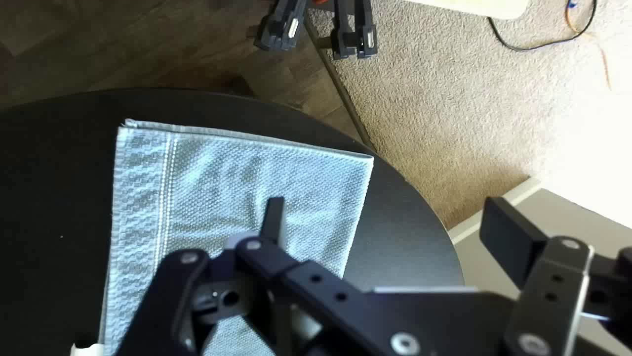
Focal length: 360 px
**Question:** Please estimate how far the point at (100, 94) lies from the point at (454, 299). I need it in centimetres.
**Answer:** 43.9 cm.

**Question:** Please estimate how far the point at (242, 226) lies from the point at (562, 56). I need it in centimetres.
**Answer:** 158.6 cm.

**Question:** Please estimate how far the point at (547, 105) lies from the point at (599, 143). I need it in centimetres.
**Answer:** 41.0 cm.

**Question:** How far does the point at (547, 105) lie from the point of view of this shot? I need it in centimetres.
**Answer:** 156.2 cm.

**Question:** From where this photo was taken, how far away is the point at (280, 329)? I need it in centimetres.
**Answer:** 9.8 cm.

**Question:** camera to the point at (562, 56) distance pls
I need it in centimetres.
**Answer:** 148.9 cm.

